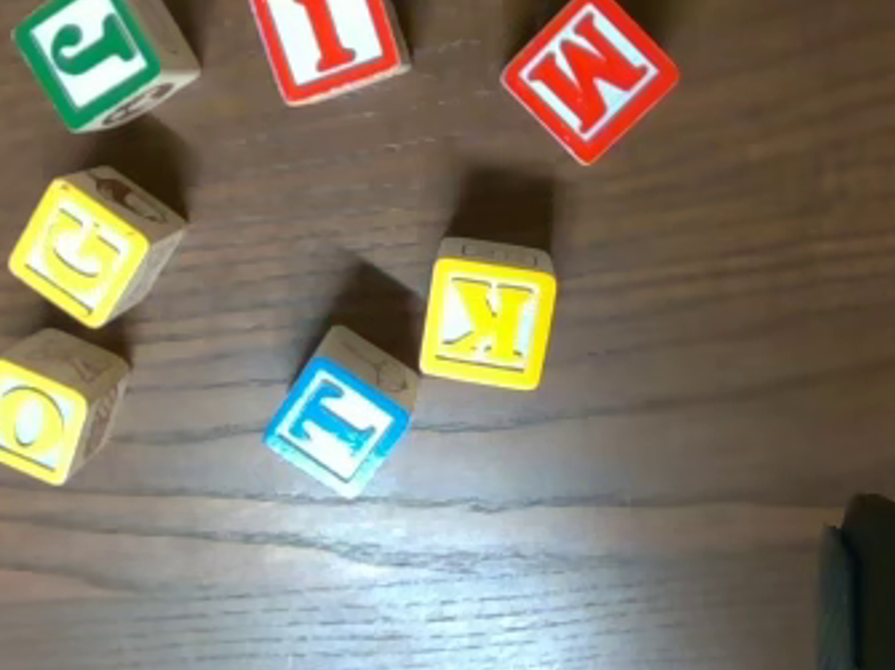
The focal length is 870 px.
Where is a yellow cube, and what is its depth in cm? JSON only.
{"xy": [102, 233], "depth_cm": 22.3}
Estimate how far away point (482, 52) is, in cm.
22.9
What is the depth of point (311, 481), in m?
0.264
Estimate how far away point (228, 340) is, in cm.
25.7
